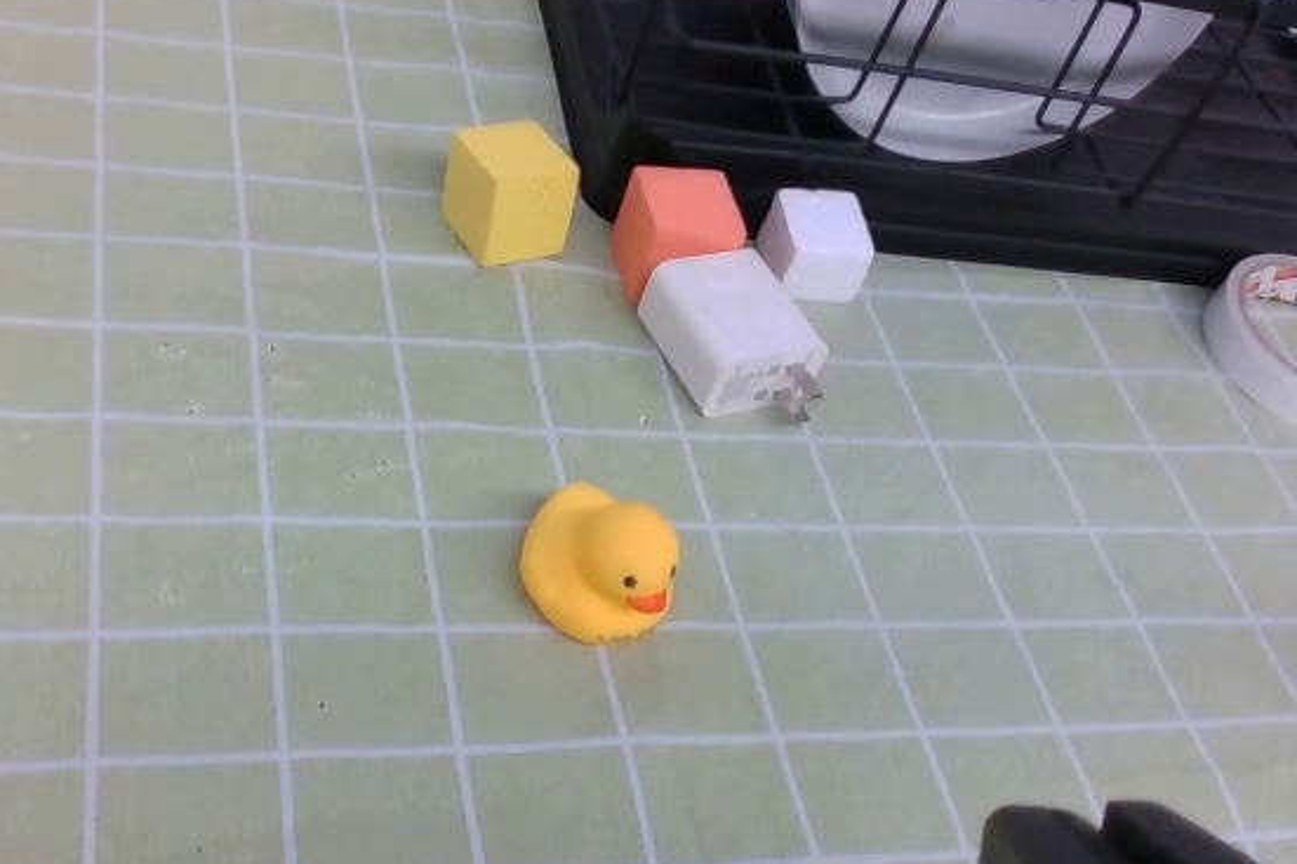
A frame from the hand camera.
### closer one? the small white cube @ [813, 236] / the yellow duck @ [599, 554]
The yellow duck.

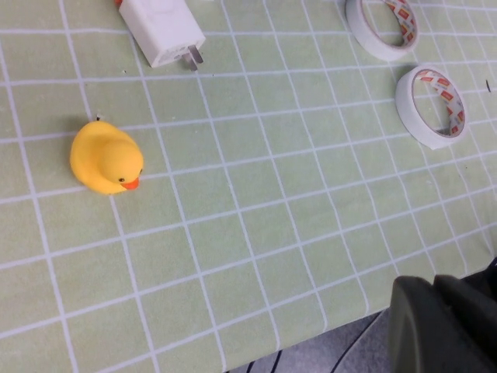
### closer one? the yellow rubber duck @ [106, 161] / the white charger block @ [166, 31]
The yellow rubber duck.

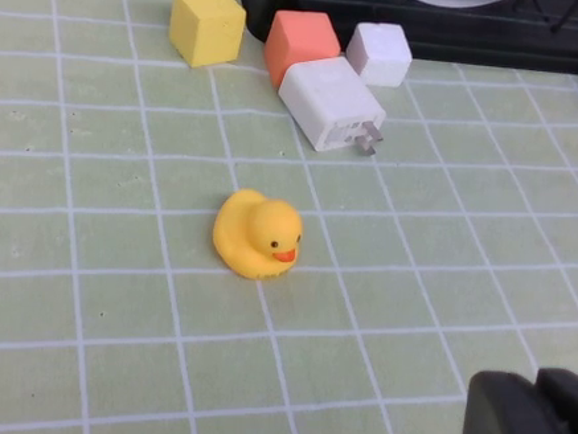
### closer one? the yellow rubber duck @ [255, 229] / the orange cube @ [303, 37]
The yellow rubber duck.

